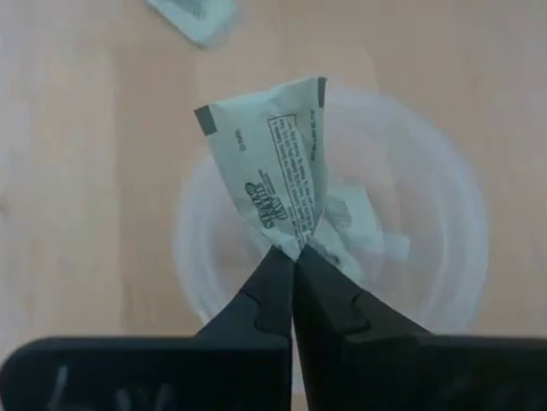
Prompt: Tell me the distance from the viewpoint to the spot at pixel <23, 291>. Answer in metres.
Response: 0.175 m

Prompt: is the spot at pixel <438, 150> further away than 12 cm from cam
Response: yep

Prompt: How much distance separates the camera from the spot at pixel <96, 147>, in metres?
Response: 0.189 m

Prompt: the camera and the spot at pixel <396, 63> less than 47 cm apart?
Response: yep

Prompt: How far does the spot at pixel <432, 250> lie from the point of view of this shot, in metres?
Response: 0.176 m

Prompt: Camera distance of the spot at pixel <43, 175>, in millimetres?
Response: 187 mm

